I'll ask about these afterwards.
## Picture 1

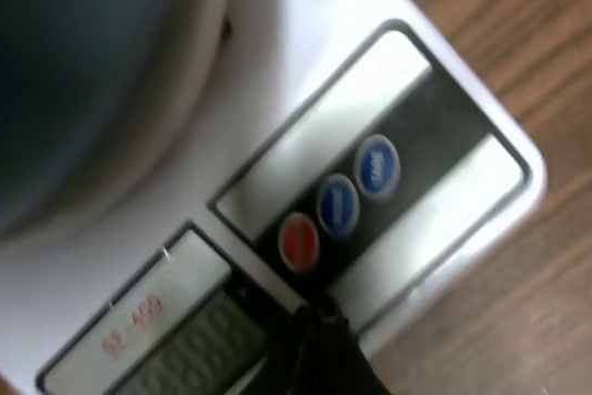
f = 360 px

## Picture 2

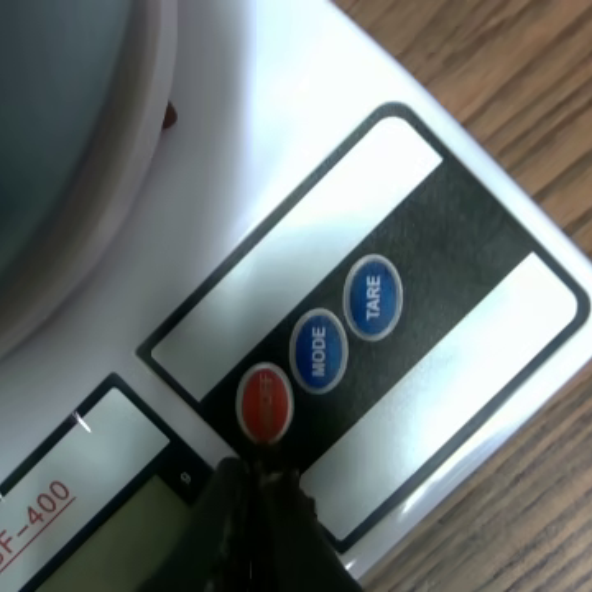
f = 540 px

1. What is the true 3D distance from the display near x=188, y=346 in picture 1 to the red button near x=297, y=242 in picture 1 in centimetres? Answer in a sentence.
In the real scene, the display near x=188, y=346 in picture 1 and the red button near x=297, y=242 in picture 1 are separated by 4.4 cm, point to point.
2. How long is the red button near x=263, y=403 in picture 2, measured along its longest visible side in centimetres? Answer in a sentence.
Measured end to end, the red button near x=263, y=403 in picture 2 is approximately 1.5 cm.
